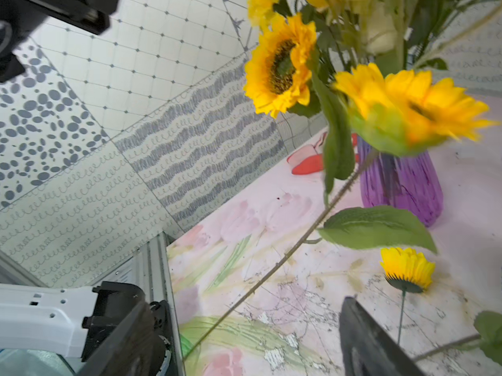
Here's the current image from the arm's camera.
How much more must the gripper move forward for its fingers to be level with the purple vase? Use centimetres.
24.0

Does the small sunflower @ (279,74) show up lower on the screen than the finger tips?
no

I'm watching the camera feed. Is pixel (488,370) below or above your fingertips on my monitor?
below

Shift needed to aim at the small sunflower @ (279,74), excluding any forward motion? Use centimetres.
3.2 to the right / 4.5 up

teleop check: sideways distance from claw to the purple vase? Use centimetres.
20.5 to the right

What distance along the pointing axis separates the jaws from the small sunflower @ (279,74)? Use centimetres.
19.6

